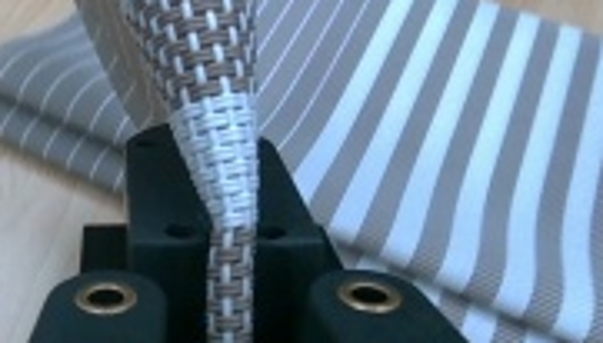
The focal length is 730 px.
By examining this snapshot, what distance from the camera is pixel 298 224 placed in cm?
9.6

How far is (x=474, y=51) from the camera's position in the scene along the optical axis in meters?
0.42

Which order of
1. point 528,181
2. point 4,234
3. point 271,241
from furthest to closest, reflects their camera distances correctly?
point 528,181 > point 4,234 > point 271,241

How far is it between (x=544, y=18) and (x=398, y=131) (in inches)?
5.42

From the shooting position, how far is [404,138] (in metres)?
0.37

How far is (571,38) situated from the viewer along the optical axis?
1.463ft

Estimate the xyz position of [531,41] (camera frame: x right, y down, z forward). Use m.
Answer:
(0.123, -0.071, 0.438)

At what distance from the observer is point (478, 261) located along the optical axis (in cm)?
30.7

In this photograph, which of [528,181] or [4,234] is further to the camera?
[528,181]

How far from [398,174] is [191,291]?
26.4cm

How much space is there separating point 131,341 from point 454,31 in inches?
15.24

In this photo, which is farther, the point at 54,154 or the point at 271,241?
the point at 54,154

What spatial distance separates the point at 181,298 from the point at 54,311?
0.02m

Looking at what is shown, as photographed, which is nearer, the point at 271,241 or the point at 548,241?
the point at 271,241

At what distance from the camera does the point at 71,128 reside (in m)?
0.32

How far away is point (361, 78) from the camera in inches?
15.49

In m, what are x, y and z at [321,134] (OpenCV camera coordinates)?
(0.008, -0.017, 0.362)

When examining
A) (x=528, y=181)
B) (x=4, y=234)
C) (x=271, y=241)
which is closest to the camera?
(x=271, y=241)

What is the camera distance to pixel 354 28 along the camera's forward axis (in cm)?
41.8

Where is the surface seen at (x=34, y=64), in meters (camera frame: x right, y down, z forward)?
(-0.121, -0.049, 0.317)

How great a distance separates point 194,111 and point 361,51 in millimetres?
326

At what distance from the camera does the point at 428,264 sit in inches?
11.97

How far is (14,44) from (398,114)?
0.627ft
